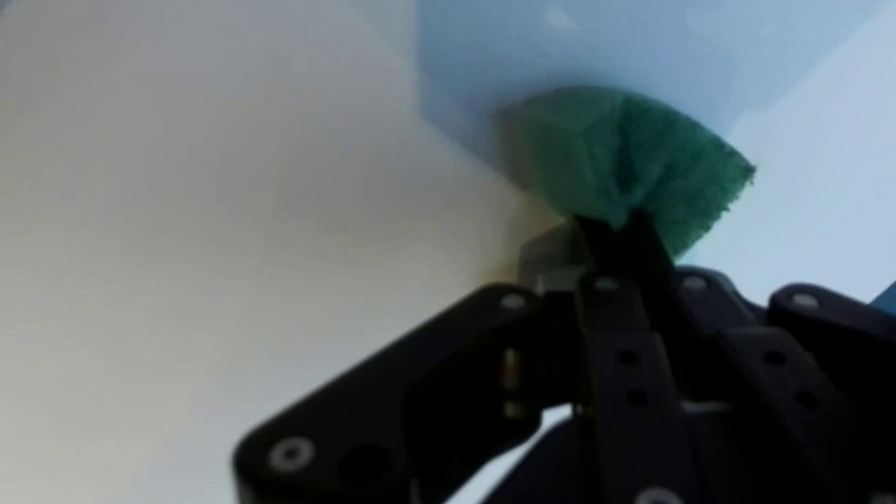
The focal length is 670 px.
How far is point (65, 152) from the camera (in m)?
0.13
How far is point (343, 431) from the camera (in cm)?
8.9
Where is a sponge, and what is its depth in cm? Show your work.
Location: (621, 156)
Edges: (516, 119), (728, 204)
Apparent size = √((728 - 516)² + (204 - 119)²) = 228 px
Actual size ≈ 5.6 cm
Distance from the camera = focal length · actual size / apparent size = 670 · 5.6 / 228 = 16.5 cm
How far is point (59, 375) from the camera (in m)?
0.14
